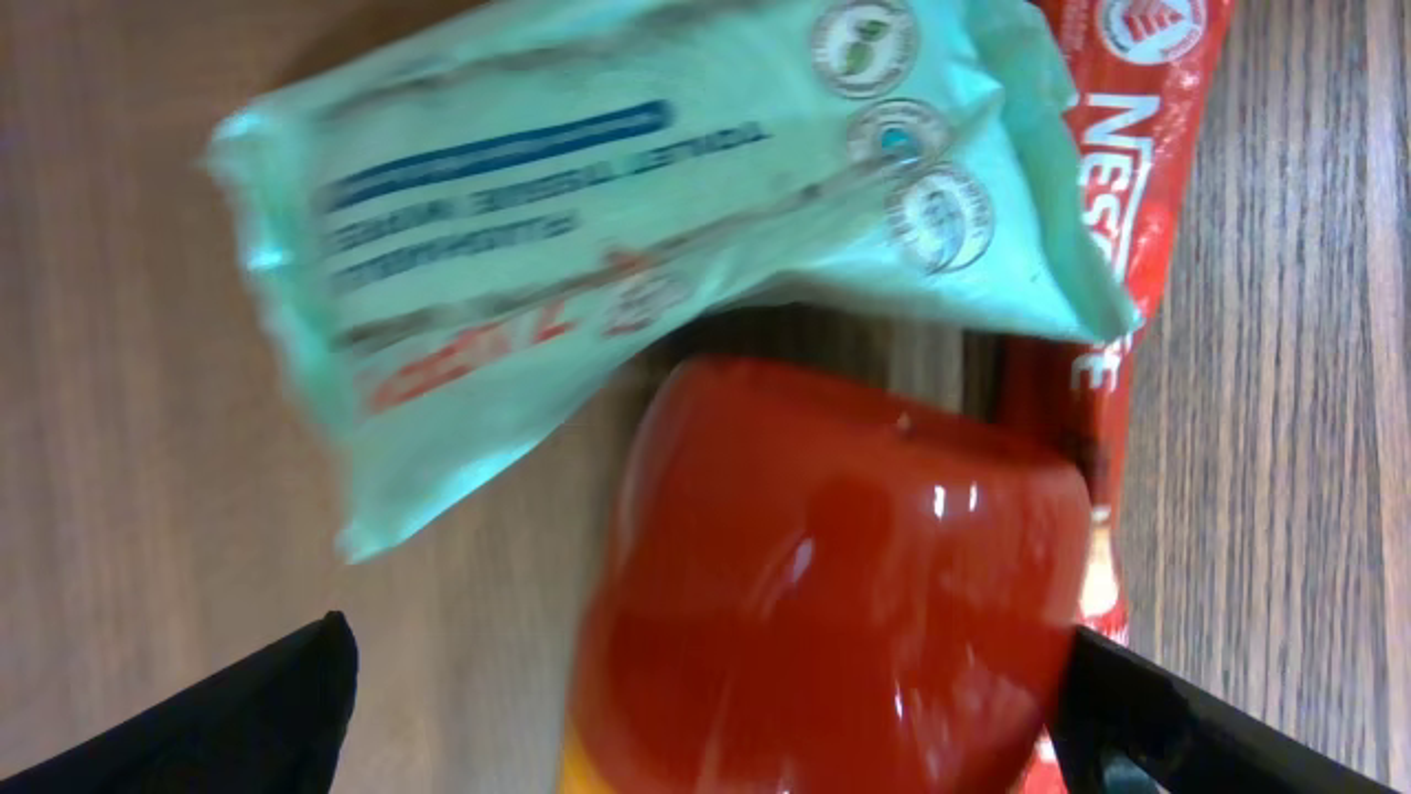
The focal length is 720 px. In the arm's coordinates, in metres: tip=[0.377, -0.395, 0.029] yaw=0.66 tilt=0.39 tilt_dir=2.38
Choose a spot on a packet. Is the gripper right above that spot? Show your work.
Packet: pixel (596, 168)
Where the gripper would land: (696, 658)
Offset right in the image ≈ -0.013 m
Offset up in the image ≈ 0.065 m
Image right, in the arm's axes = (cos(yaw), sin(yaw)) = (cos(0.66), sin(0.66)) = (0.790, 0.613)
Image up, in the arm's axes = (-sin(yaw), cos(yaw)) = (-0.613, 0.790)
Move = offset right × image right + offset up × image up = -0.013 × (0.790, 0.613) + 0.065 × (-0.613, 0.790) = (-0.050, 0.043) m
Target = tip + move = (0.377, -0.395) + (-0.050, 0.043) = (0.327, -0.352) m
Length of the move = √((-0.050)² + 0.043²) = 0.066 m
Lined up (within 0.02 m)? 0.066 ≥ 0.02, so no
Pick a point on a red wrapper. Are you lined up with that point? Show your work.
Red wrapper: pixel (1138, 45)
Where the gripper would land: (696, 658)
Offset right in the image ≈ 0.063 m
Offset up in the image ≈ 0.085 m
Image right, in the arm's axes = (cos(yaw), sin(yaw)) = (cos(0.66), sin(0.66)) = (0.790, 0.613)
Image up, in the arm's axes = (-sin(yaw), cos(yaw)) = (-0.613, 0.790)
Move = offset right × image right + offset up × image up = 0.063 × (0.790, 0.613) + 0.085 × (-0.613, 0.790) = (-0.002, 0.106) m
Target = tip + move = (0.377, -0.395) + (-0.002, 0.106) = (0.375, -0.289) m
Length of the move = √((-0.002)² + 0.106²) = 0.106 m
Lined up (within 0.02 m)? 0.106 ≥ 0.02, so no
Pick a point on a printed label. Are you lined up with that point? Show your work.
Printed label: pixel (865, 31)
Where the gripper would land: (696, 658)
Offset right in the image ≈ 0.023 m
Offset up in the image ≈ 0.083 m
Image right, in the arm's axes = (cos(yaw), sin(yaw)) = (cos(0.66), sin(0.66)) = (0.790, 0.613)
Image up, in the arm's axes = (-sin(yaw), cos(yaw)) = (-0.613, 0.790)
Move = offset right × image right + offset up × image up = 0.023 × (0.790, 0.613) + 0.083 × (-0.613, 0.790) = (-0.033, 0.080) m
Target = tip + move = (0.377, -0.395) + (-0.033, 0.080) = (0.344, -0.315) m
Length of the move = √((-0.033)² + 0.080²) = 0.087 m
Lined up (within 0.02 m)? 0.087 ≥ 0.02, so no
